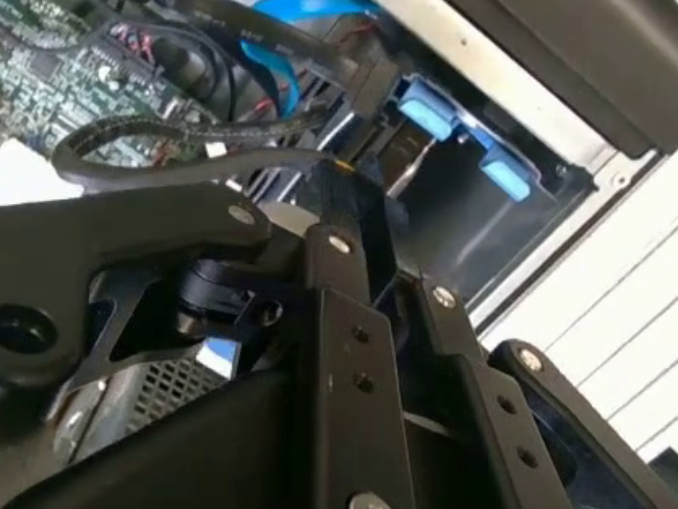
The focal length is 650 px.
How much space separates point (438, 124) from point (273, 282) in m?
0.093

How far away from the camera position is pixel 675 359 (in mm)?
421

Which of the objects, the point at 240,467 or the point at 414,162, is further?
the point at 414,162

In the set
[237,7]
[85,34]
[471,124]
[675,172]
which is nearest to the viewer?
[237,7]

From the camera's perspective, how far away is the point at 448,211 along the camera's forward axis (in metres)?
0.264

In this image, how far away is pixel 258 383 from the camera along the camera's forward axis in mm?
87

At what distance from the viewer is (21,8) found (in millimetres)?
298

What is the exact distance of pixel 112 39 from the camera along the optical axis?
301 millimetres

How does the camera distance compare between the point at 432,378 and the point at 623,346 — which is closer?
the point at 432,378

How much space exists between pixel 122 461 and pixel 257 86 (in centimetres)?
27.5

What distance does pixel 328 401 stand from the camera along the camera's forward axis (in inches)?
3.09

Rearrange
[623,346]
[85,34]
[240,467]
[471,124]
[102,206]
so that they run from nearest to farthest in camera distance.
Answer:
[240,467], [102,206], [471,124], [85,34], [623,346]

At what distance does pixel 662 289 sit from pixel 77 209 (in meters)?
0.385

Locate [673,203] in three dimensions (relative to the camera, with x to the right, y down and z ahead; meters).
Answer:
(0.191, -0.029, 0.367)

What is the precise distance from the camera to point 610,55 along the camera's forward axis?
166 mm

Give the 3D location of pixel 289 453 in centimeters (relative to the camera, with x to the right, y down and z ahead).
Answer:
(-0.6, 2.4, 7.8)

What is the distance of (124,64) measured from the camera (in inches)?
12.09

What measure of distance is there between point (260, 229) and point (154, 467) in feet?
0.170

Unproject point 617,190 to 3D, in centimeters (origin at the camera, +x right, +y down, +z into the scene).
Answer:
(8.0, -1.8, 18.5)

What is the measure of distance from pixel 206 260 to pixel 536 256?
0.123 m

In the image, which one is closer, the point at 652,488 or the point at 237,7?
the point at 652,488

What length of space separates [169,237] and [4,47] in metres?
0.268

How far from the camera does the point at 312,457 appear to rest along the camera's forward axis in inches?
2.79
